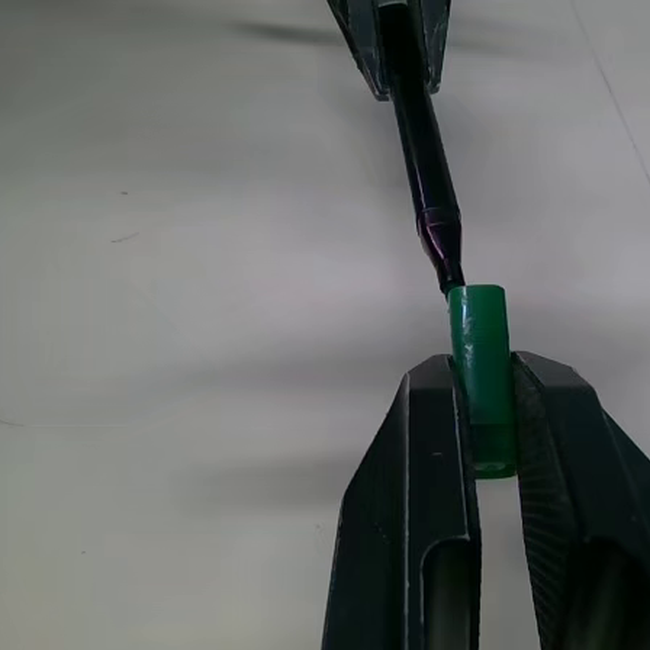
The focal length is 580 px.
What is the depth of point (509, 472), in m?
0.093
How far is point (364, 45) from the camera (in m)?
0.165
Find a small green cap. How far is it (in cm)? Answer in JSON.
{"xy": [480, 370], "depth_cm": 9.7}
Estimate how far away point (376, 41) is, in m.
0.165
